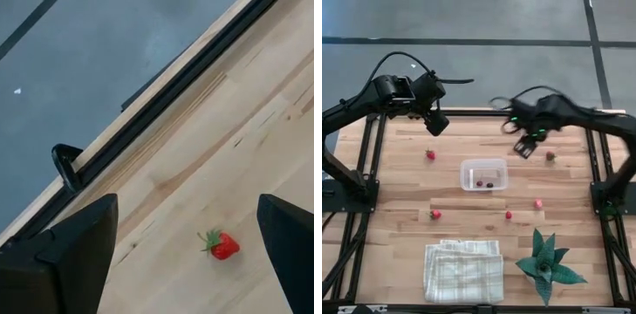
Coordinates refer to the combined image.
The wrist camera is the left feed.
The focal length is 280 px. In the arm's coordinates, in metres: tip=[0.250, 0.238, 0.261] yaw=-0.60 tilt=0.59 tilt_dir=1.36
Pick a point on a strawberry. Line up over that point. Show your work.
Strawberry: pixel (223, 244)
Going straight down, the gripper lands at: (229, 213)
Gap right in the image ≈ -0.008 m
Gap up in the image ≈ -0.037 m
Image right, in the arm's axes = (cos(yaw), sin(yaw)) = (cos(-0.60), sin(-0.60)) = (0.825, -0.565)
Image up, in the arm's axes = (-sin(yaw), cos(yaw)) = (0.565, 0.825)
Move = gap right × image right + gap up × image up = -0.008 × (0.825, -0.565) + (-0.037) × (0.565, 0.825) = (-0.028, -0.026) m
New position = tip + move = (0.250, 0.238) + (-0.028, -0.026) = (0.222, 0.212) m
Distance to move = √((-0.028)² + (-0.026)²) = 0.038 m
Lined up already (within 0.02 m)? 0.038 ≥ 0.02, so no
